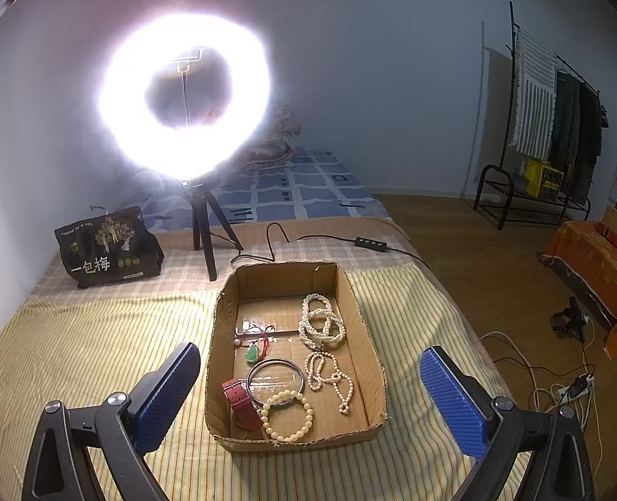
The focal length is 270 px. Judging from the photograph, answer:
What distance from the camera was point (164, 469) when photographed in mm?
181

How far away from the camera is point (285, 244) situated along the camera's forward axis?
1.896 feet

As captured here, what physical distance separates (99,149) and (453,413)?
45.78 inches

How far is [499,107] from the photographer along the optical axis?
150.3cm

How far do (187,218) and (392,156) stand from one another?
150.0cm

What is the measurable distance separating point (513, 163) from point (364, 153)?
4.609 ft

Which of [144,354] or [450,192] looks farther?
[450,192]

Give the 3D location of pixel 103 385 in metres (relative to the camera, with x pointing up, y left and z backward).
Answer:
(-0.186, 0.293, -0.255)

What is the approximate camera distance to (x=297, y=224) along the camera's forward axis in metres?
0.662

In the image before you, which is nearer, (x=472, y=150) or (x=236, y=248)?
(x=236, y=248)

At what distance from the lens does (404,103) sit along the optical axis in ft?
4.998

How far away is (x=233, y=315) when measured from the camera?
0.366 metres

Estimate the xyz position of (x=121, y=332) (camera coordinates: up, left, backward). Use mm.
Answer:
(-130, 311, -344)

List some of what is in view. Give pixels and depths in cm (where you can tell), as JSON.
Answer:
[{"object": "clothes rack", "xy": [511, 96]}, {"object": "red watch strap", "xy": [241, 403], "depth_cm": 21.1}, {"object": "metal bangle", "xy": [276, 383]}, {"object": "looser pearl strand", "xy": [332, 377]}, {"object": "shallow cardboard box", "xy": [289, 269], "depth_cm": 40.6}, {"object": "cream bead bracelet", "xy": [287, 416]}]

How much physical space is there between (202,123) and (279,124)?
0.771 meters

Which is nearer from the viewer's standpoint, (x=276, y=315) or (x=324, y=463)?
(x=324, y=463)

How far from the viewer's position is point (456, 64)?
4.411 feet

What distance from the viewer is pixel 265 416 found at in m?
0.249
